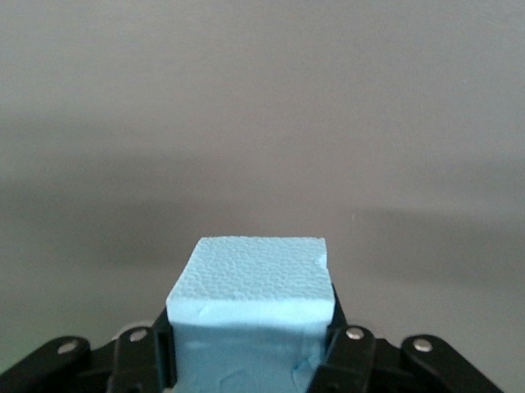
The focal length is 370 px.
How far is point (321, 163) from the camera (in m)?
0.365
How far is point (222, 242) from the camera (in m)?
0.167
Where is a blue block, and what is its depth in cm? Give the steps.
Position in the image: (250, 299)
Opposite edges: (169, 320), (331, 320)
Span in the image = 331 - 169 = 162 px
Physical span: about 5.5 cm
Distance from the camera = focal length * physical span / span in the image = 370 * 5.5 / 162 = 12.6 cm
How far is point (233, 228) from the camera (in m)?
0.396
